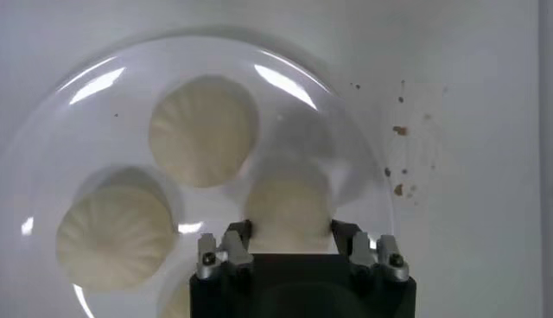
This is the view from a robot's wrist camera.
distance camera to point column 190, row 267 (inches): 9.4
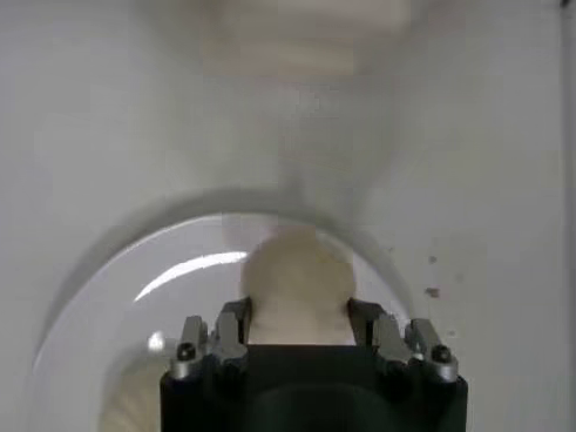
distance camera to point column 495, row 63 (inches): 15.7
